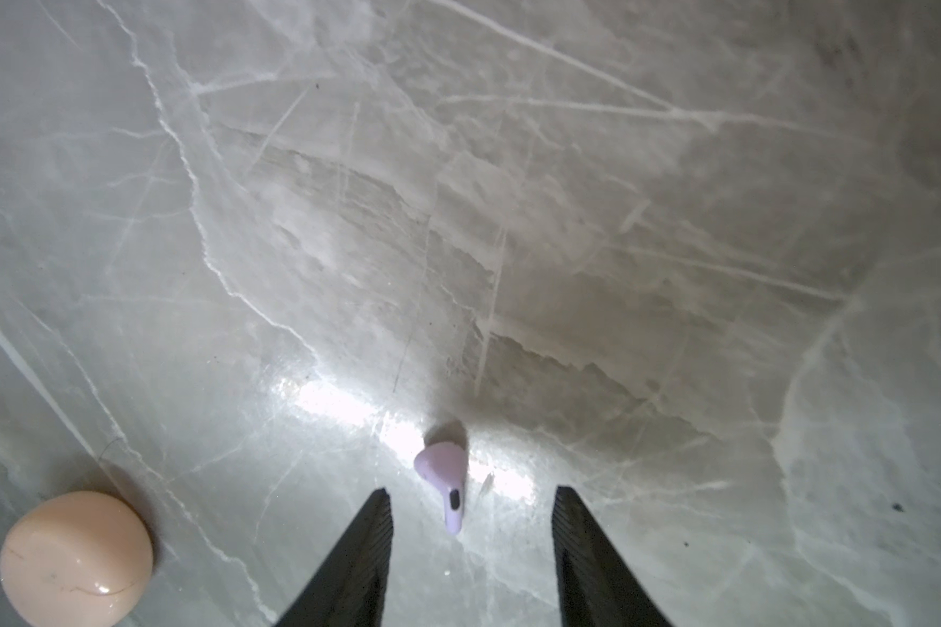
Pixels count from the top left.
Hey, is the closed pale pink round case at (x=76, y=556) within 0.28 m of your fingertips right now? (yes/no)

Yes.

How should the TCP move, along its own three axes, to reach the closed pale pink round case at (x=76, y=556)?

Left: 0.135 m / down: 0.040 m / forward: 0.011 m.

